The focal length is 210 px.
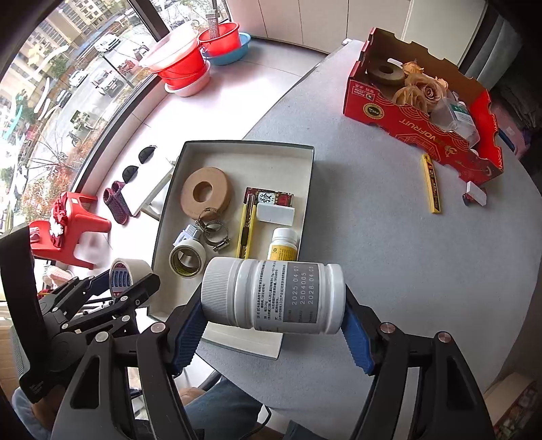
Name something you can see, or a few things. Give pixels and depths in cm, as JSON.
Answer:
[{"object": "white bottle", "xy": [273, 298], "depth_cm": 9.6}]

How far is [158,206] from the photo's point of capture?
3.149ft

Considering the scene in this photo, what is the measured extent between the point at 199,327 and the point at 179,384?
1.120m

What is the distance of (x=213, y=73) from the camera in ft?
3.494

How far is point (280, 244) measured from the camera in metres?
0.246

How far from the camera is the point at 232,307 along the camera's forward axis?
0.097 meters

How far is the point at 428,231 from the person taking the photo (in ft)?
0.834

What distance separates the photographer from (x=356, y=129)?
29.6cm

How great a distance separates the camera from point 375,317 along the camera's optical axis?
8.3cm

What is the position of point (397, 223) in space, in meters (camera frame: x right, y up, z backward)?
(0.179, 0.012, -0.265)

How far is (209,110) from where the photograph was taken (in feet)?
3.281

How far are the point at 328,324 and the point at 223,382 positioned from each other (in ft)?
1.325

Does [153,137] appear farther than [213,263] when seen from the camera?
Yes

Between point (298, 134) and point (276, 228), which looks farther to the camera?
point (298, 134)

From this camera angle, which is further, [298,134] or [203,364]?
[203,364]

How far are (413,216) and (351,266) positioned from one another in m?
0.124

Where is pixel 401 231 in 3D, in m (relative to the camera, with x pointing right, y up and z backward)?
(0.185, -0.001, -0.262)

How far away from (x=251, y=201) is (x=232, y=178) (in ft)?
0.190
